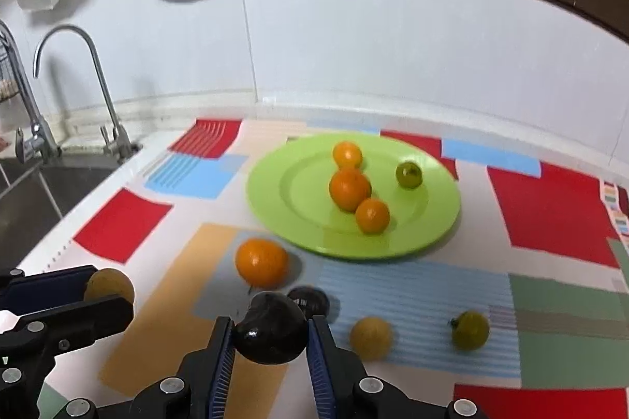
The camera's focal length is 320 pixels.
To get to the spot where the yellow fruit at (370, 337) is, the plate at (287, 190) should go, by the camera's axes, 44 mm right, 111 mm down and 148 mm back.
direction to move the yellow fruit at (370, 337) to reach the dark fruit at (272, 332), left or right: left
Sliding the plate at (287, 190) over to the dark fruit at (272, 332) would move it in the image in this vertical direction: down.
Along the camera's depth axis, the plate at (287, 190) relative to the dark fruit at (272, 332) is farther.
